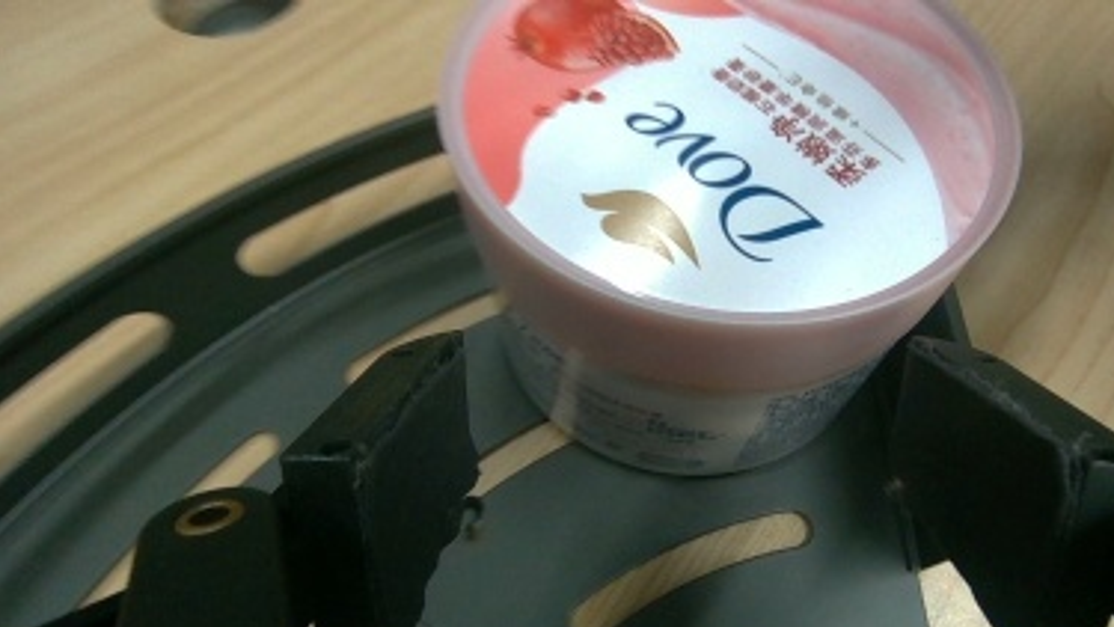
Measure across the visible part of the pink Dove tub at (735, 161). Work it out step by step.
Real span: about 7.7 cm
Opposite edges: (476, 237), (984, 237)
Span in the image = 984 - 476 = 508 px
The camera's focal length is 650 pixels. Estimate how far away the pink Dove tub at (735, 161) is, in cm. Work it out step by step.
Depth = focal length * real span / span in the image = 650 * 7.7 / 508 = 9.9 cm
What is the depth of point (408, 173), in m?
0.188
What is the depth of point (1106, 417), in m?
0.162
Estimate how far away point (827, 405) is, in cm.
12.9
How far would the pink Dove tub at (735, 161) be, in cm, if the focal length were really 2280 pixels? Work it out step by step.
Depth = focal length * real span / span in the image = 2280 * 7.7 / 508 = 34.6 cm
